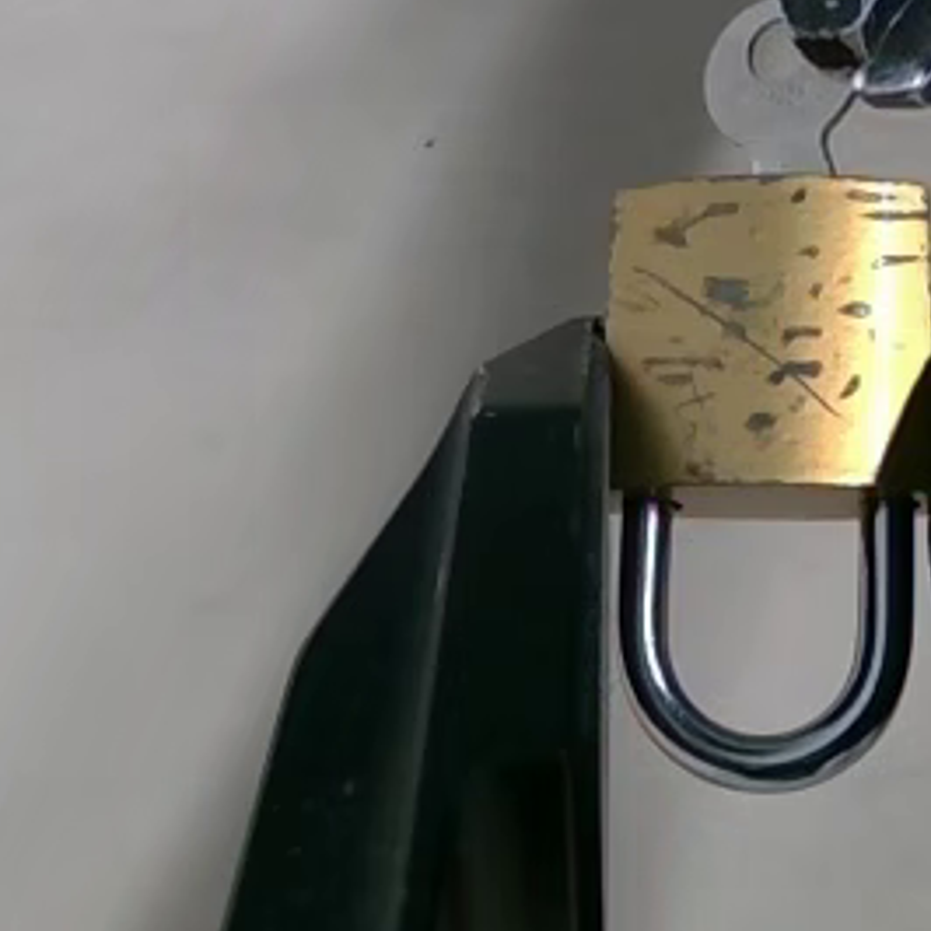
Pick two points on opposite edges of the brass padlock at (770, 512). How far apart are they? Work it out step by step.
Physical size ~ 4.0 cm
Edges: (770, 176), (770, 789)
Apparent size = 789 - 176 = 613 px
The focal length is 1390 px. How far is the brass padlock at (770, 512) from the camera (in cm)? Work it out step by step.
Distance = focal length * physical size / apparent size = 1390 * 4.0 / 613 = 9.1 cm
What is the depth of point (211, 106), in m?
0.209
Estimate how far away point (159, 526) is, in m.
0.170
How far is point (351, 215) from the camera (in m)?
0.200
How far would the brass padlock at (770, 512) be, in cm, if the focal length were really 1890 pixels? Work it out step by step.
Distance = focal length * physical size / apparent size = 1890 * 4.0 / 613 = 12.3 cm
